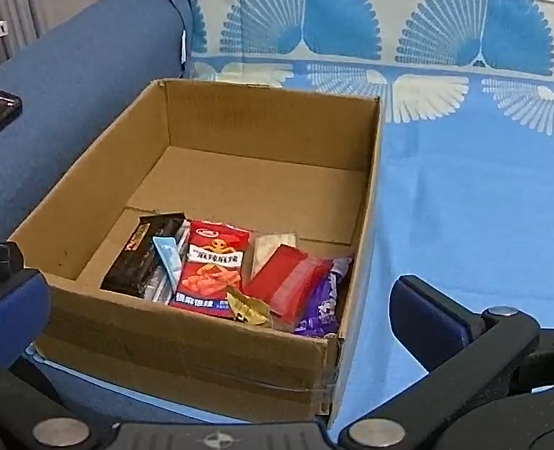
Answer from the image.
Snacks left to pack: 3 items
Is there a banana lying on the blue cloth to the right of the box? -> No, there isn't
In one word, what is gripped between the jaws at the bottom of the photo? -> Nothing
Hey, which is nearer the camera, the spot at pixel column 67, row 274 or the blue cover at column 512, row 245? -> The spot at pixel column 67, row 274
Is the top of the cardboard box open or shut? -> It is open
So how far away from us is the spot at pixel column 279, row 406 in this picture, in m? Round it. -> ~0.40 m
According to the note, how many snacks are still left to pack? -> There are 3 items left to pack.
